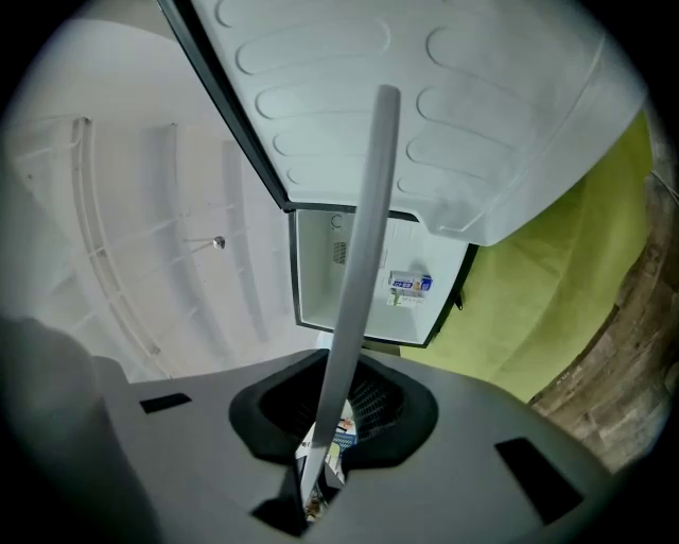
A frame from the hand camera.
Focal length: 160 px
distance from camera to the spot at (290, 208) - 32.4 centimeters
distance from camera to the spot at (469, 174) - 16.3 centimeters
distance from camera to the spot at (406, 238) - 55.2 centimeters
distance from camera to the spot at (280, 192) - 28.3 centimeters
distance from camera to the spot at (439, 281) - 43.1 centimeters
distance from camera to the spot at (411, 167) - 19.4 centimeters
distance camera to the spot at (436, 307) - 42.6 centimeters
